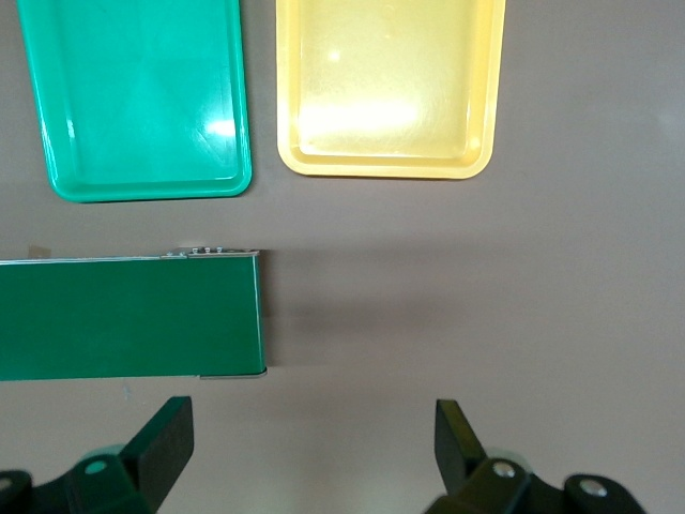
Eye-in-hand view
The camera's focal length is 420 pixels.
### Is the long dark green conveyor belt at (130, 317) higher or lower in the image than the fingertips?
higher

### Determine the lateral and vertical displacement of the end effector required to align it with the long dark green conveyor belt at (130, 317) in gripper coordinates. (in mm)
left 246mm, down 50mm

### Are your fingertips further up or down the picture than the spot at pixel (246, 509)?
up

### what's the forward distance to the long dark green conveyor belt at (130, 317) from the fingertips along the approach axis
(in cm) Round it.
roughly 33cm

